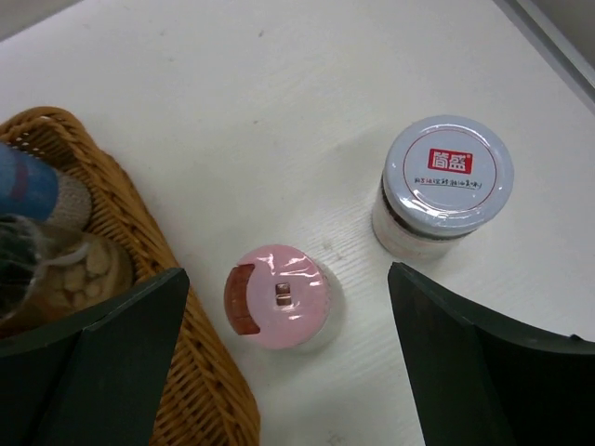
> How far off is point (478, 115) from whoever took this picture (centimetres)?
28.5
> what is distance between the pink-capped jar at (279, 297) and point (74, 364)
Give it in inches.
3.8
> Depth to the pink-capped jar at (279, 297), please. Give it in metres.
0.162
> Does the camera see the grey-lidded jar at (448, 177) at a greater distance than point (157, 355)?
Yes
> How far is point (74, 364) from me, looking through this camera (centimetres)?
7.5
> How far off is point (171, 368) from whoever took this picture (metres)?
0.258
